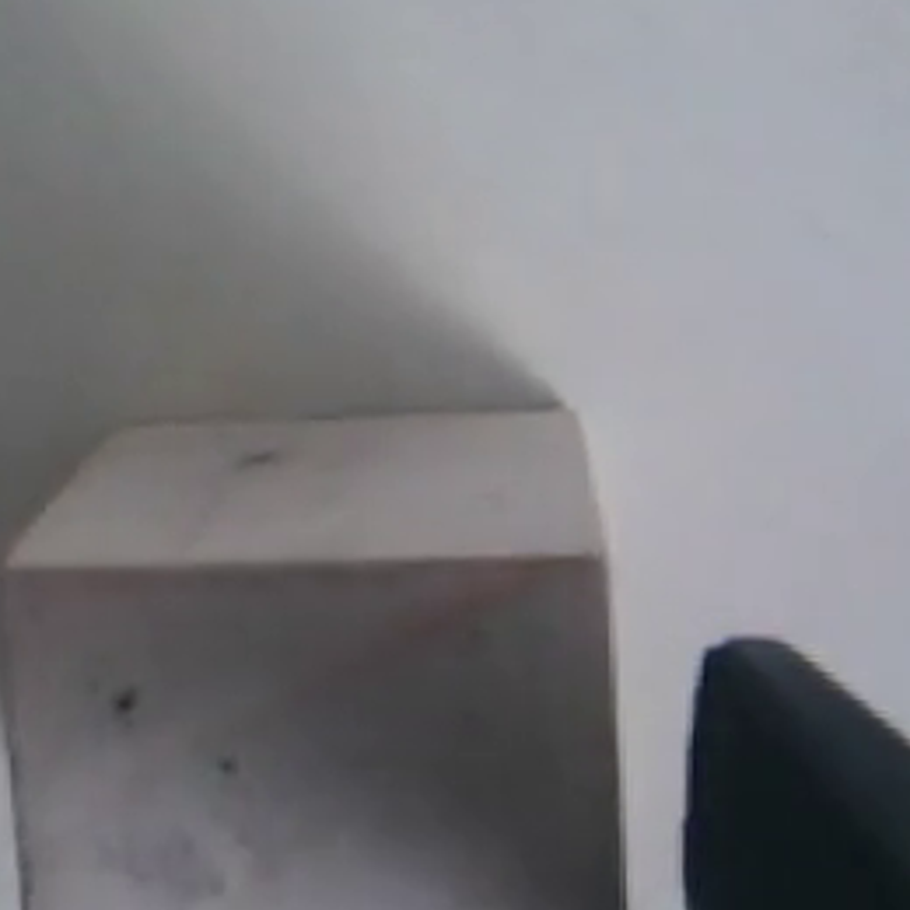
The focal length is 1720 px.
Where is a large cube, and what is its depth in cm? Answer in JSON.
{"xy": [313, 659], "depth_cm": 11.0}
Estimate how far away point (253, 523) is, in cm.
11.9
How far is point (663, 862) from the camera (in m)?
0.151
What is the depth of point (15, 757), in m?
0.114
